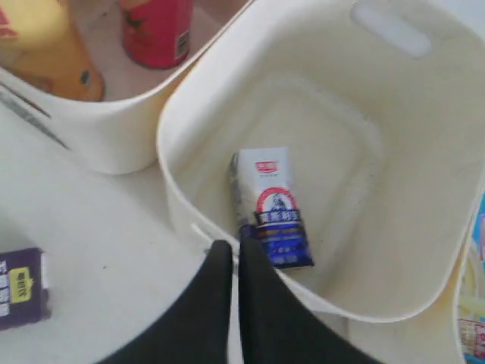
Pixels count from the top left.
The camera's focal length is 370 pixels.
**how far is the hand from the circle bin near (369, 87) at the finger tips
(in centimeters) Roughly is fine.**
30 centimeters

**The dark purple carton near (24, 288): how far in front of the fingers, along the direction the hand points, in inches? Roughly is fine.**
5 inches

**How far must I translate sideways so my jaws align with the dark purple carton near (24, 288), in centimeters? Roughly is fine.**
15 centimeters left

